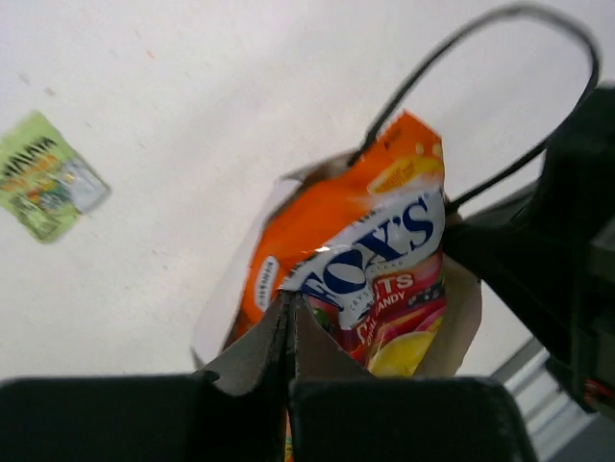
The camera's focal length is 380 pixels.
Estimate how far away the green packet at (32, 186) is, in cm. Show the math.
True span ≈ 8.2 cm
Opposite edges: (7, 209), (73, 150)
Apparent span = √((73 − 7)² + (209 − 150)²) = 89 px
Depth = focal length × true span / apparent span = 380 × 8.2 / 89 = 35.0 cm
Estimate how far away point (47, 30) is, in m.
0.355
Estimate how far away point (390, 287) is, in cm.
16.7
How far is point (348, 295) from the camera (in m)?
0.152
